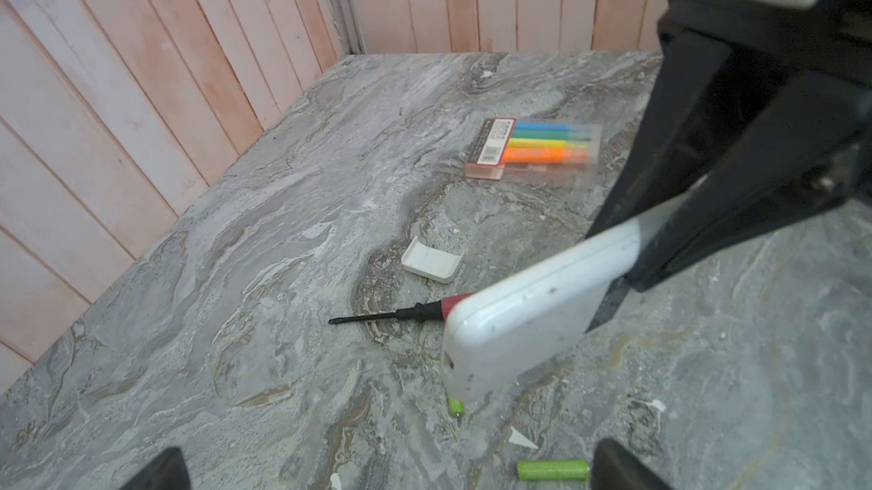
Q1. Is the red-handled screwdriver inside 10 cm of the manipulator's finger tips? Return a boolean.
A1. False

